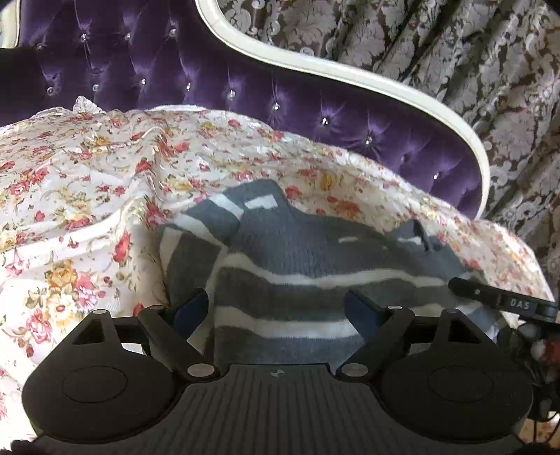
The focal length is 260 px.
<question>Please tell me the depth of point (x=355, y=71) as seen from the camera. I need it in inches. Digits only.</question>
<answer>16.4</answer>
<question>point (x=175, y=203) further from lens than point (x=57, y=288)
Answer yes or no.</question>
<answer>yes</answer>
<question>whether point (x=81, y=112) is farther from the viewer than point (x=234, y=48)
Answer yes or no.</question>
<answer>no</answer>
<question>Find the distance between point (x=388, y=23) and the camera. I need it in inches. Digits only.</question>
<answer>13.6</answer>
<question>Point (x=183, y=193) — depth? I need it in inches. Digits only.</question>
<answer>9.4</answer>
